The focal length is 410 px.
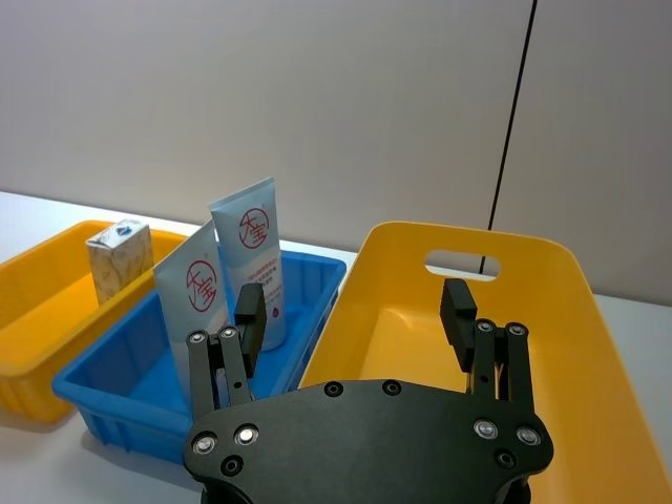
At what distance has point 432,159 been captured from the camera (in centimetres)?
51.2

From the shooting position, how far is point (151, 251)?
47.1cm

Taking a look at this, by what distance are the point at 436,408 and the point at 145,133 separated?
648 mm

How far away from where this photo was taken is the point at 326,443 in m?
0.108

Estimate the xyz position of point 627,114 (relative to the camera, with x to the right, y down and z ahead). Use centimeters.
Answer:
(29.7, -13.8, 42.0)

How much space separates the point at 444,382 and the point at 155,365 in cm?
28.8

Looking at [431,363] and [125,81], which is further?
[125,81]

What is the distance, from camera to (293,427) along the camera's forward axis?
0.112m

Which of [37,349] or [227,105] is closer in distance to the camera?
[37,349]

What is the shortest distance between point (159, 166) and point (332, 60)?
338 millimetres

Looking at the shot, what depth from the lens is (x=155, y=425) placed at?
0.923 feet

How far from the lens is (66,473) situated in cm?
32.4

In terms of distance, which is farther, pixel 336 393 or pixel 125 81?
pixel 125 81

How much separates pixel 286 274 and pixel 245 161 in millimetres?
209

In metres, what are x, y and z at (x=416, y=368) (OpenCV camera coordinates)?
(0.079, 0.120, 0.416)

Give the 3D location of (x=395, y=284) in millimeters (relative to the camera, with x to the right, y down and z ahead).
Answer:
(65, 39, 471)

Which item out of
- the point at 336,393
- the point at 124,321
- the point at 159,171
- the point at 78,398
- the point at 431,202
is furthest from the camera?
the point at 159,171

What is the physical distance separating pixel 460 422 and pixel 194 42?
569 millimetres

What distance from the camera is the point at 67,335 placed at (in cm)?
35.1

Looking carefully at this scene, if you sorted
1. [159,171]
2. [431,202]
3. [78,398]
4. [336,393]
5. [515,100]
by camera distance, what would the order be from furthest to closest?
[159,171] → [431,202] → [515,100] → [78,398] → [336,393]

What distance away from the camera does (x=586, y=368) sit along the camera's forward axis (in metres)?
0.304

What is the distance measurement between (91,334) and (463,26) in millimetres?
474

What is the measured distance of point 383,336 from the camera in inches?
17.74
